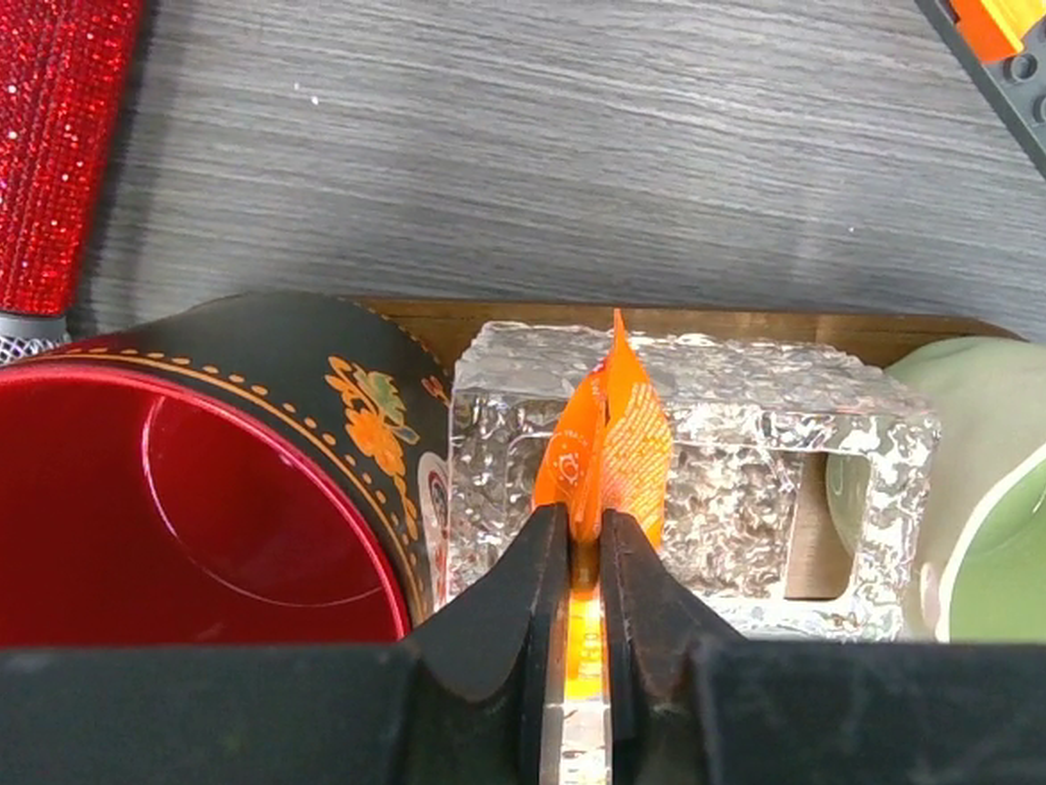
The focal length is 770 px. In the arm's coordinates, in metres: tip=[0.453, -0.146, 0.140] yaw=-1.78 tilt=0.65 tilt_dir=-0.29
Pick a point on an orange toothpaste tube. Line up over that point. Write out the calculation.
Orange toothpaste tube: pixel (609, 437)
Where the gripper would land: (559, 404)
Gap right in the image ~ 0.006 m
Gap up in the image ~ 0.019 m (measured in the arm's xy plane; from this camera angle, the point appears below the landing spot)
Image right, in the arm's axes = (cos(yaw), sin(yaw)) = (cos(-1.78), sin(-1.78)) = (-0.208, -0.978)
Image up, in the arm's axes = (-sin(yaw), cos(yaw)) = (0.978, -0.208)
Move = gap right * image right + gap up * image up = 0.006 * (-0.208, -0.978) + 0.019 * (0.978, -0.208) = (0.017, -0.010) m
Target = tip + move = (0.453, -0.146) + (0.017, -0.010) = (0.470, -0.156) m
Distance to move = sqrt(0.017**2 + (-0.010)**2) = 0.01972 m
Lined up before the move (within 0.02 m)? 0.01972 < 0.02, so yes
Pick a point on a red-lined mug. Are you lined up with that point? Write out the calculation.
Red-lined mug: pixel (104, 518)
Where the gripper would land: (559, 404)
Gap right in the image ~ -0.124 m
Gap up in the image ~ -0.019 m
Image right, in the arm's axes = (cos(yaw), sin(yaw)) = (cos(-1.78), sin(-1.78)) = (-0.208, -0.978)
Image up, in the arm's axes = (-sin(yaw), cos(yaw)) = (0.978, -0.208)
Move = gap right * image right + gap up * image up = -0.124 * (-0.208, -0.978) + (-0.019) * (0.978, -0.208) = (0.007, 0.125) m
Target = tip + move = (0.453, -0.146) + (0.007, 0.125) = (0.460, -0.021) m
Distance to move = sqrt(0.007**2 + 0.125**2) = 0.125 m
Lined up (within 0.02 m)? 0.125 >= 0.02, so no
